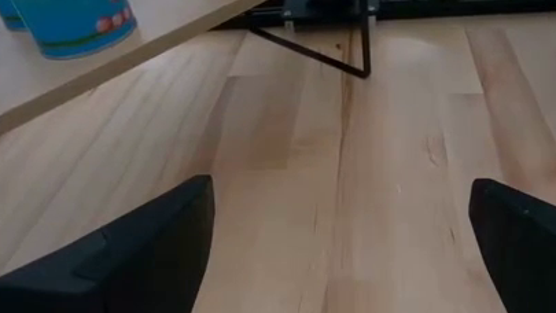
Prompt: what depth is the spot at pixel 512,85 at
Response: 424 millimetres.

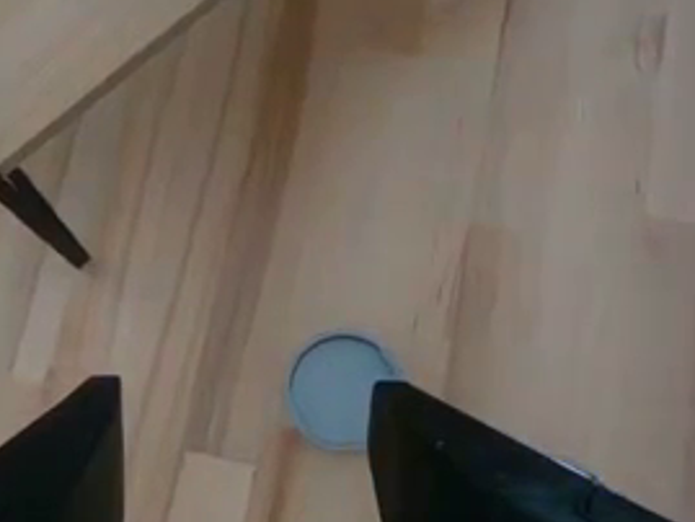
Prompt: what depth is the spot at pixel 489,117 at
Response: 532 millimetres.

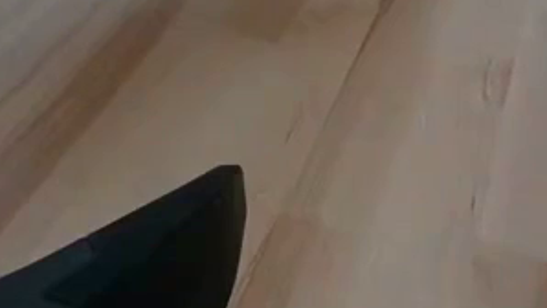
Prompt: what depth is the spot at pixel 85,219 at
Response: 296 millimetres.

